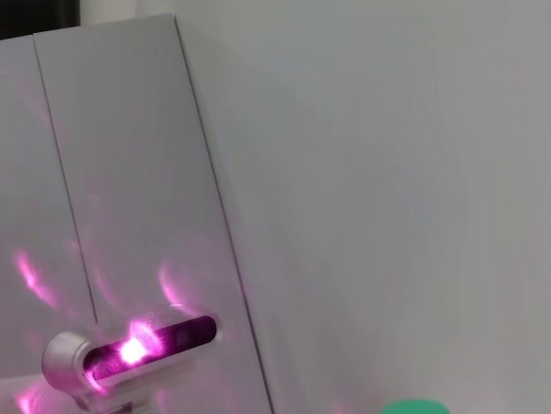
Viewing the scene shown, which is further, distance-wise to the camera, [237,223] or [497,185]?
[237,223]

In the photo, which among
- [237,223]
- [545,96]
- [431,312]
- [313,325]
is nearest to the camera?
[545,96]

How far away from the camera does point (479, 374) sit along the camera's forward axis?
25.79 inches

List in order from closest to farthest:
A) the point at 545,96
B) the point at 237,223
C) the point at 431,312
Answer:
the point at 545,96 → the point at 431,312 → the point at 237,223

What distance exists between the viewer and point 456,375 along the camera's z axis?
69.9 cm

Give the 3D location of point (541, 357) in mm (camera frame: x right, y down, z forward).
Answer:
(266, 151, 558)

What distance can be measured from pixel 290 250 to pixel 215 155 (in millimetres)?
497

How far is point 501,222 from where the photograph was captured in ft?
1.860

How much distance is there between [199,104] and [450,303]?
110.2 centimetres

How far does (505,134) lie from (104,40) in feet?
4.587

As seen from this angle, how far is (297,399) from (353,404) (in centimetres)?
33.8

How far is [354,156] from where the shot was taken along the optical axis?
78.4 cm

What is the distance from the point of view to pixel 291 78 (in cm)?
91.7

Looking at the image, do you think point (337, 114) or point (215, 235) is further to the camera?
point (215, 235)

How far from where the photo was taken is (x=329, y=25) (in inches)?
29.91

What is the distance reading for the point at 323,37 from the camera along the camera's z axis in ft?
2.571

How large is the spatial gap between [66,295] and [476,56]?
52.85 inches

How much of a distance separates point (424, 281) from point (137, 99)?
1.173 m

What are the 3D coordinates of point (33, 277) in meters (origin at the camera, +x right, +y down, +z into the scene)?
(-0.668, 0.195, 1.552)

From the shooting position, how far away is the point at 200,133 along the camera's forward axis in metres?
1.662

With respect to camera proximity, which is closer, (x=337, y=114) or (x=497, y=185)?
(x=497, y=185)

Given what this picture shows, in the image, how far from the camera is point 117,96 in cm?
163.5

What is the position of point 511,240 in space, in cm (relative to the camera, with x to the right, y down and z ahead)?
(23.8, 3.3, 56.2)
